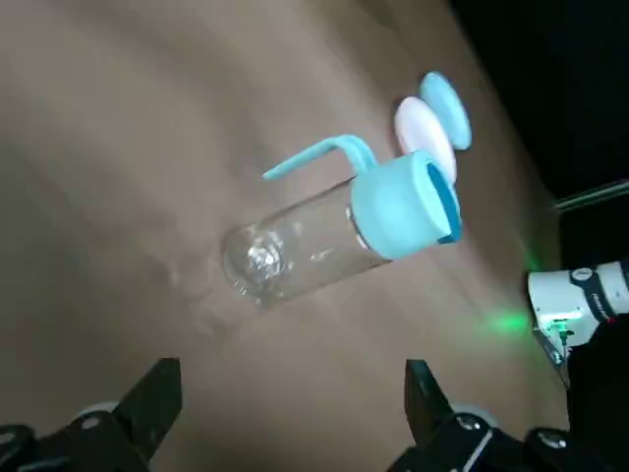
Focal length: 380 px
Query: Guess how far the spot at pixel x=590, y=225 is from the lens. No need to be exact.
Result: It's roughly 128 cm from the lens.
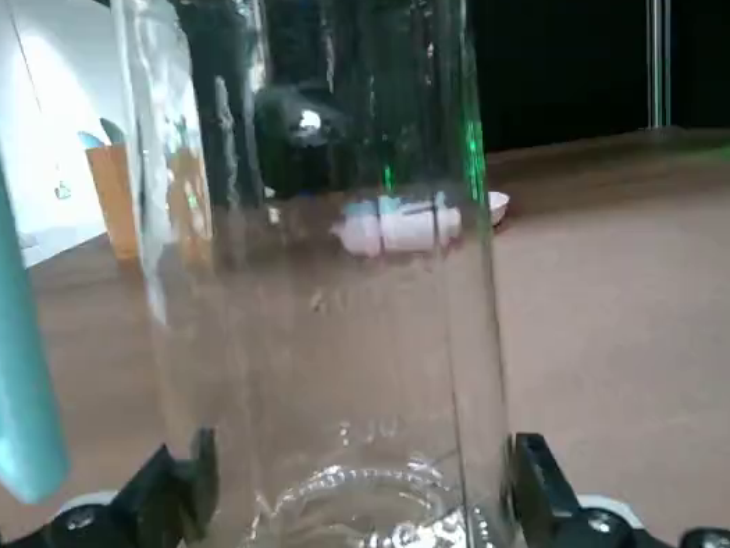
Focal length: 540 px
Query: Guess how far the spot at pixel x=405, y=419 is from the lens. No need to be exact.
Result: It's roughly 12 cm from the lens.
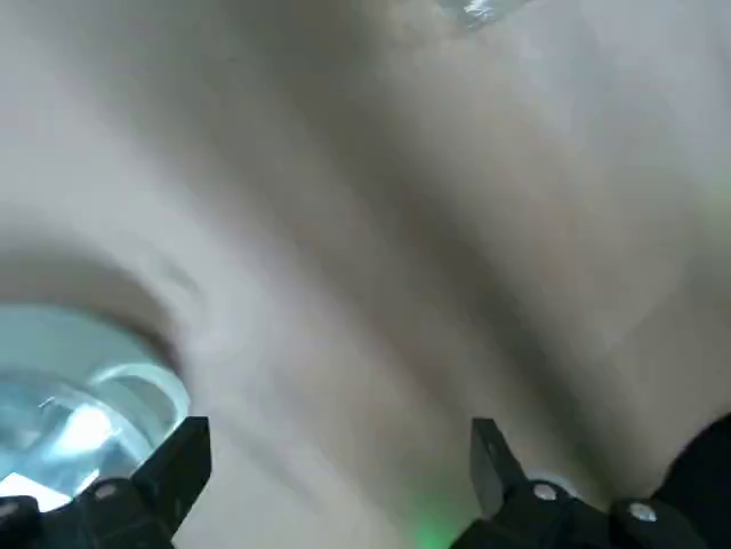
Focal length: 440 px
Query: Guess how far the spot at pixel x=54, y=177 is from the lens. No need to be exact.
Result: It's roughly 35 cm from the lens.
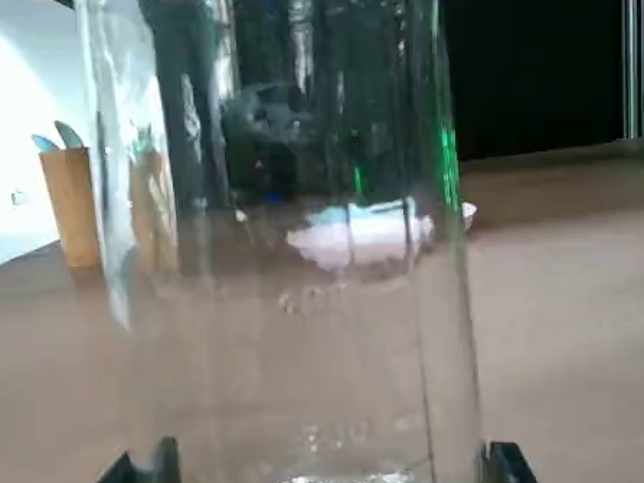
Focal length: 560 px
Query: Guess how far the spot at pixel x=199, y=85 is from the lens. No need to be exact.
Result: It's roughly 10 cm from the lens.
